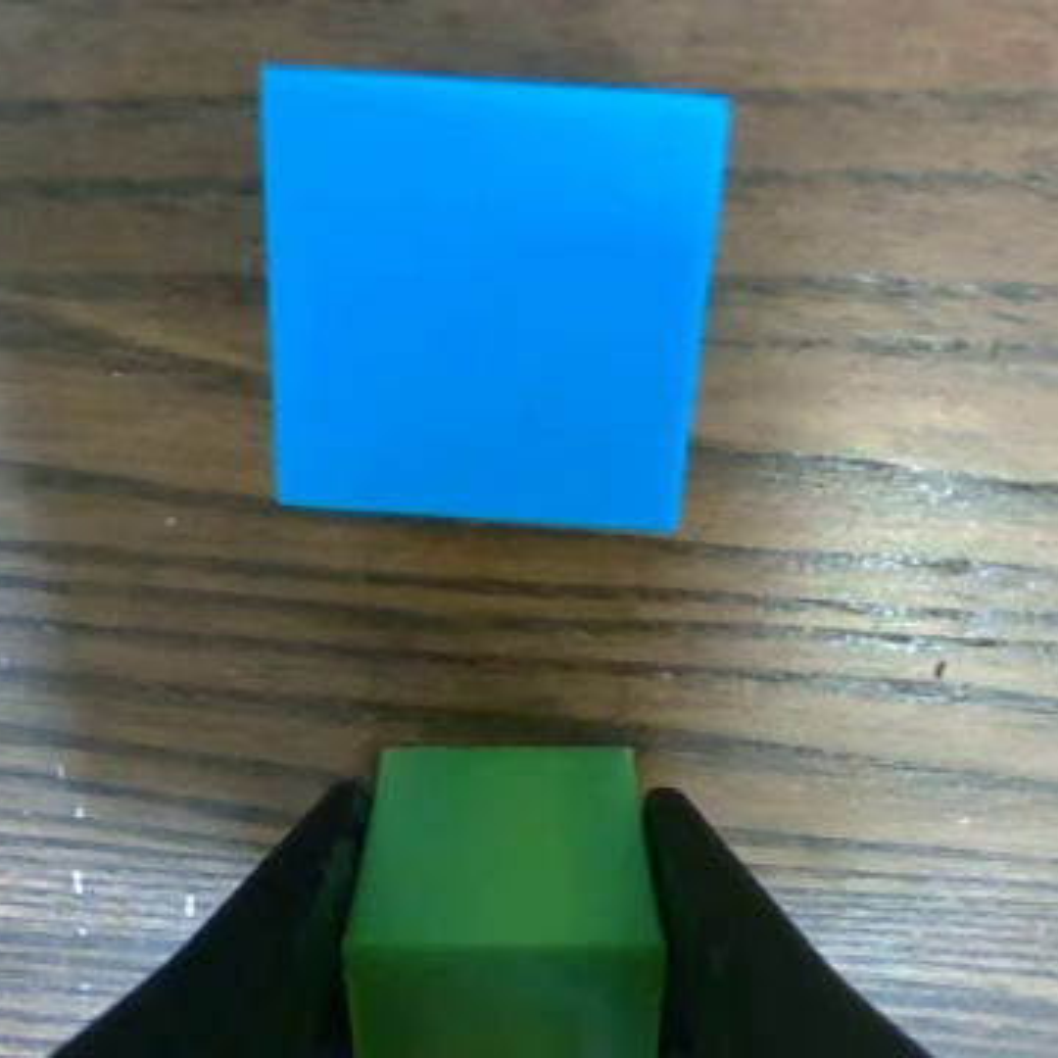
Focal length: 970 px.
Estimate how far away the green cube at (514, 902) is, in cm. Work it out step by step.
Actual span: about 2.5 cm
Edges: (351, 902), (656, 902)
Span in pixels = 656 - 351 = 305 px
Distance from the camera = focal length * actual span / span in pixels = 970 * 2.5 / 305 = 8.0 cm
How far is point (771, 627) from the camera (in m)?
0.094
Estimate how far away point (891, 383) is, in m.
0.085
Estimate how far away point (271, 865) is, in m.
0.077
